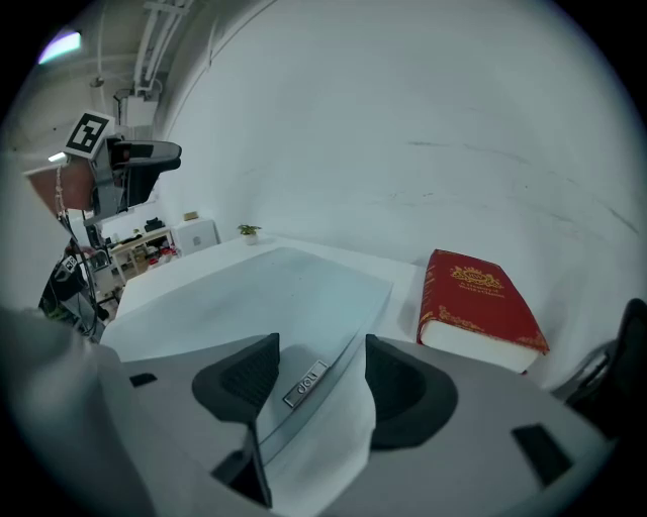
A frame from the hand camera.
Q1. Find the distance between the spot at (241, 239) and the camera. Reply in plain English.
A1. The depth of the spot at (241, 239) is 0.639 m.

Q2. Are the camera and the spot at (252, 159) separated by more than 0.3 m? Answer yes or no.
A2. Yes

Q3. Can you estimate how far the spot at (406, 215) is from the spot at (282, 129)? Reply in plain English.
A3. In the real scene, the spot at (282, 129) and the spot at (406, 215) are separated by 0.539 m, point to point.

Q4. What's the front-to-back distance from the spot at (406, 215) to the spot at (282, 129), relative to the camera? Reply in plain English.
A4. The range offset of the spot at (282, 129) beyond the spot at (406, 215) is 0.084 m.

Q5. Compute the depth of the spot at (208, 142) in camera coordinates. Reply in plain English.
A5. From the lens, the spot at (208, 142) is about 0.730 m away.

